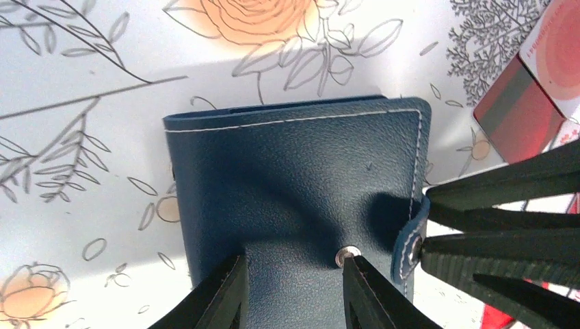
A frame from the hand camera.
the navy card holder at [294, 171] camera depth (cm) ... 8.8
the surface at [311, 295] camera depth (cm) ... 10.3
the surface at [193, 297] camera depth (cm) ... 6.6
